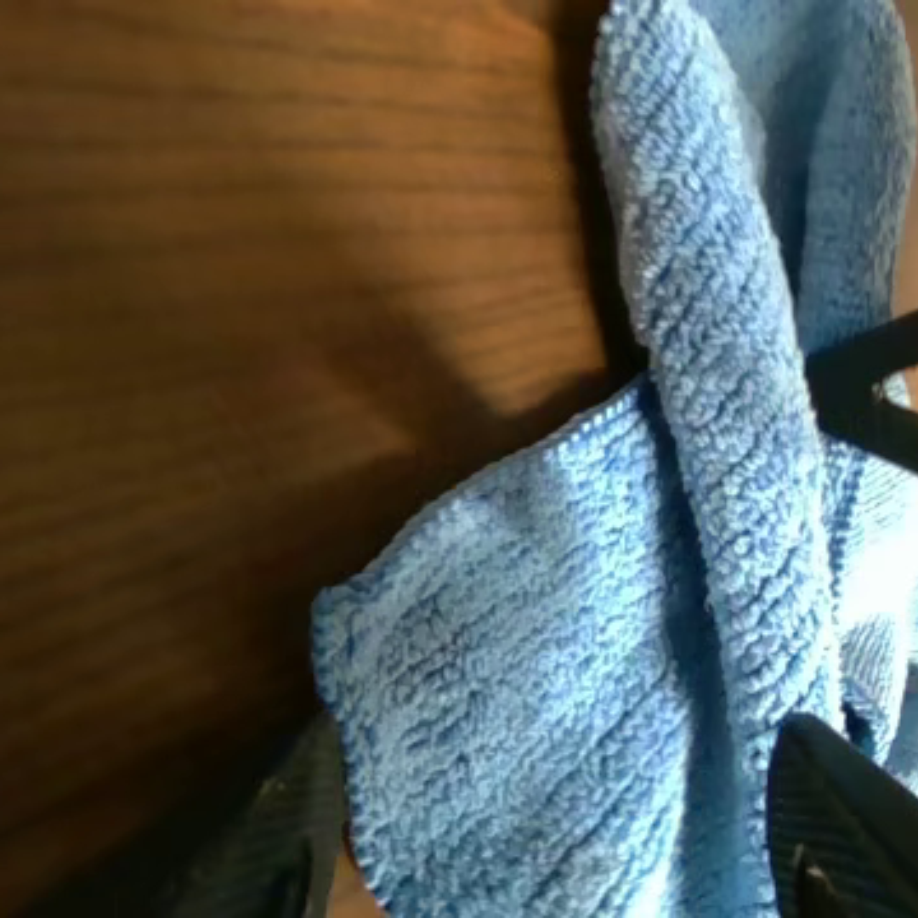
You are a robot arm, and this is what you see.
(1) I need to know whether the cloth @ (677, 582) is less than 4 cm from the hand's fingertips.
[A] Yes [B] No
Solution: [B] No
